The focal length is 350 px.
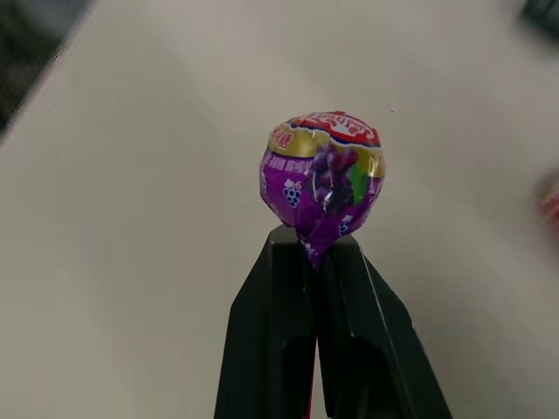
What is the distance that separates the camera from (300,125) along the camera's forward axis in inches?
2.87

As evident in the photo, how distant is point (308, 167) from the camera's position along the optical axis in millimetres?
67

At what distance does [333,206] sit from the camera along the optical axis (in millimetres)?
67

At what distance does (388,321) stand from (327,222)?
21mm

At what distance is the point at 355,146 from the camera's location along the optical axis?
0.068 meters

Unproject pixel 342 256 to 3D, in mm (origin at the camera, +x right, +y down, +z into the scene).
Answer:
(14, 10, 73)

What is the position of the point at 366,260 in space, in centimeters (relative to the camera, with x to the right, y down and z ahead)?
(1.9, 1.1, 7.4)

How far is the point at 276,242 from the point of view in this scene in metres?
0.077

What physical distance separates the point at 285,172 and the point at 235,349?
0.035 m

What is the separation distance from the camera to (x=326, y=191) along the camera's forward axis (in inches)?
2.60

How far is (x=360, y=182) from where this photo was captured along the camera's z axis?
67 mm

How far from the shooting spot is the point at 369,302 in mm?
65

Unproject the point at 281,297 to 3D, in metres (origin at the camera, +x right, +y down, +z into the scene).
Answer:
(0.001, 0.016, 0.065)

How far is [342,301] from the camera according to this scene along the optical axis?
6.4 cm

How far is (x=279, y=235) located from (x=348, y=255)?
1.6cm

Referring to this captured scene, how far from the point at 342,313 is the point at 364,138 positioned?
1.39 inches
